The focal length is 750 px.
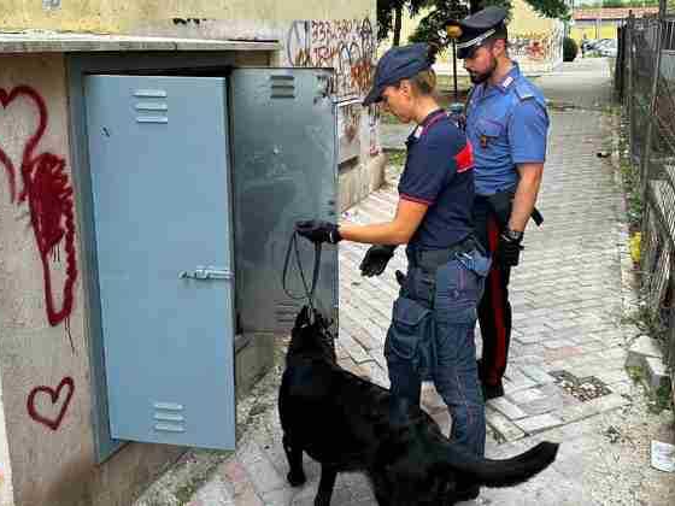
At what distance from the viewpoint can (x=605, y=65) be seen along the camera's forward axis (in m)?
42.8

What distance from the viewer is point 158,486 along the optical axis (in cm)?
363

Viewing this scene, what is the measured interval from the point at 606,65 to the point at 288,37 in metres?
40.2

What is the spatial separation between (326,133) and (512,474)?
75.5 inches

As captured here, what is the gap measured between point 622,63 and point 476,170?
17.5 m

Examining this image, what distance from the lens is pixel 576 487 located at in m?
3.41

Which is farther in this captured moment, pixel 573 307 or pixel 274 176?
pixel 573 307

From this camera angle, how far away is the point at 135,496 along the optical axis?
3.53 metres

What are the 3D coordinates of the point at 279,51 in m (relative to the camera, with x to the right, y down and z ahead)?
(-0.34, -1.18, 4.41)

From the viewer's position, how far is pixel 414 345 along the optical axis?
3.03m

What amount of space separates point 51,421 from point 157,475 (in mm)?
870

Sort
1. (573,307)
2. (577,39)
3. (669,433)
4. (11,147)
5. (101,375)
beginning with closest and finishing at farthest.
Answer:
(11,147) < (101,375) < (669,433) < (573,307) < (577,39)

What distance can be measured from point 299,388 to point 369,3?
6950mm

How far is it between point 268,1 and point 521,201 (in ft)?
10.9

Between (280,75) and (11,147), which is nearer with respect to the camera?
(11,147)

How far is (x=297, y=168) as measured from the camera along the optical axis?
3814 mm

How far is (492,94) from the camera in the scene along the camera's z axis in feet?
12.0

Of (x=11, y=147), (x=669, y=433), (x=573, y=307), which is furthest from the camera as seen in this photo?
(x=573, y=307)

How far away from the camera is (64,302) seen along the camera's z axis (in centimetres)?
297

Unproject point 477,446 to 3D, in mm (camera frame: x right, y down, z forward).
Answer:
(596, 821, 3173)

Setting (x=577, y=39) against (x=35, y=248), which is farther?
(x=577, y=39)

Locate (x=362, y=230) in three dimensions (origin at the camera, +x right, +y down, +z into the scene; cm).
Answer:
(10, -9, 293)

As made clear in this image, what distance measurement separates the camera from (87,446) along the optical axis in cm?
320
